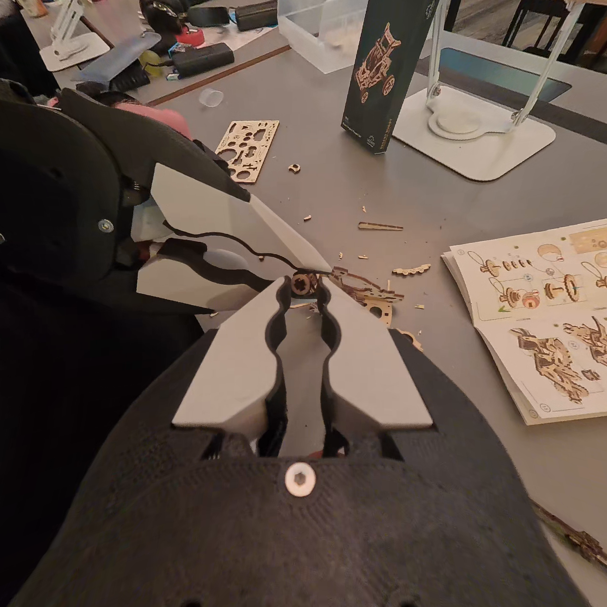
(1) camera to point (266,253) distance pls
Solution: 13.5 centimeters
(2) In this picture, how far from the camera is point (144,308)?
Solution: 13.9 centimeters
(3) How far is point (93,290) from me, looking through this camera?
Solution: 13.0 centimeters
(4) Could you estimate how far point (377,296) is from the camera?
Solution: 25.6 centimeters
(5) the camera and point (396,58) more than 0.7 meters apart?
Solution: nope
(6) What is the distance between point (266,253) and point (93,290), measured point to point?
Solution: 9.0 centimeters
